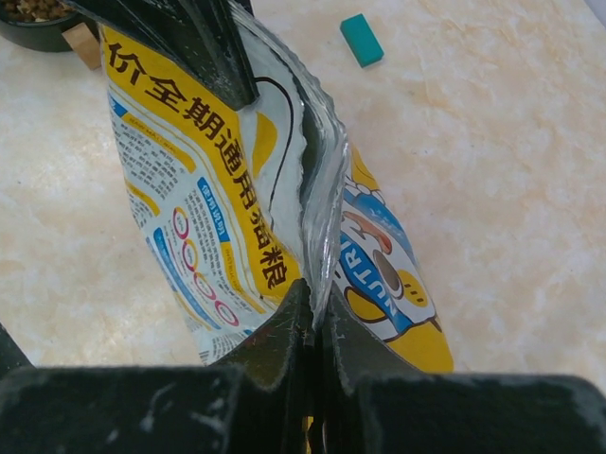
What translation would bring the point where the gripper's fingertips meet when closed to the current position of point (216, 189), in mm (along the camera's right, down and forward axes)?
(-44, -38, 36)

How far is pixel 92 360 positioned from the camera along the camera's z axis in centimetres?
36.4

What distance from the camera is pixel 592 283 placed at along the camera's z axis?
427mm

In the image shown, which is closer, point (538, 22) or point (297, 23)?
point (297, 23)

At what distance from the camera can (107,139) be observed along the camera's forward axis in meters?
0.390

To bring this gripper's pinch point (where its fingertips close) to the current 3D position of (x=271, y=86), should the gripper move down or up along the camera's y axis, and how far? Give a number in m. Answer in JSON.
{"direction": "up", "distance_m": 0.067}

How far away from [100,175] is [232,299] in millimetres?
249

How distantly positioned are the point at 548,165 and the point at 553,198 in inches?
1.49

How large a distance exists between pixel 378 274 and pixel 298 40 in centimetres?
32.6

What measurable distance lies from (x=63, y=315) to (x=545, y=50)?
0.574 m

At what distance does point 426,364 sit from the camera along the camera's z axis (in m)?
0.174

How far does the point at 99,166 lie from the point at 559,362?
49.7cm

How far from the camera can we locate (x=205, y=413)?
31mm

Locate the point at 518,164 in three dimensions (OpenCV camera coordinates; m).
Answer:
(0.237, -0.069, 0.435)

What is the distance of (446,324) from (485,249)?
0.295ft

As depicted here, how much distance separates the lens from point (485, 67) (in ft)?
1.462

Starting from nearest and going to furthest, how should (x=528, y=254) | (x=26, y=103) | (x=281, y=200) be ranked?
(x=281, y=200), (x=26, y=103), (x=528, y=254)

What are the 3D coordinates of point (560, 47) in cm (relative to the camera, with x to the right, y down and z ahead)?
(30.3, -21.2, 46.1)

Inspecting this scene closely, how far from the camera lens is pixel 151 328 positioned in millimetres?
372

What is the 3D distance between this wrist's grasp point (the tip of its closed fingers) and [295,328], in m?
0.054

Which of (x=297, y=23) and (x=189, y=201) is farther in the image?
(x=297, y=23)

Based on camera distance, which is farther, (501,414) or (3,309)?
(3,309)

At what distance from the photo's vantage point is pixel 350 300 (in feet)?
0.548

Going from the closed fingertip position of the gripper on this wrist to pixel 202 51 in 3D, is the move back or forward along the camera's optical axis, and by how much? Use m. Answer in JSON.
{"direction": "back", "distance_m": 0.022}

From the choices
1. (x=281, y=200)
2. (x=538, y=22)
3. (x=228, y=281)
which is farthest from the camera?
(x=538, y=22)

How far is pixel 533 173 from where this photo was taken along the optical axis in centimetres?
43.5

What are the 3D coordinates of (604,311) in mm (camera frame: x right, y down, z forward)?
(331, 93, 424)
